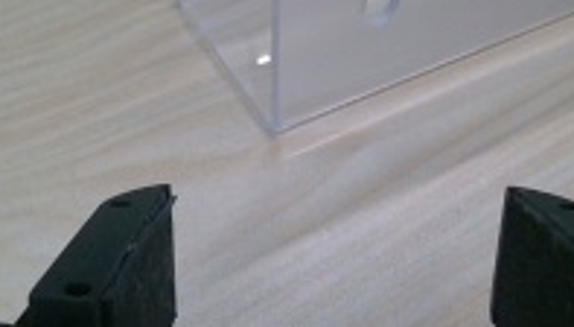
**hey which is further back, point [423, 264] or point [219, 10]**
point [219, 10]

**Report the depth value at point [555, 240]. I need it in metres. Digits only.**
0.090

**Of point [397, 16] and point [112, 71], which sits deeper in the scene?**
point [112, 71]

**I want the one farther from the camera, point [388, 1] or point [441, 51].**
point [441, 51]

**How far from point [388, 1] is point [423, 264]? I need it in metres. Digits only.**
0.064

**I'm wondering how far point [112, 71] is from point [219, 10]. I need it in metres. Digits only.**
0.040

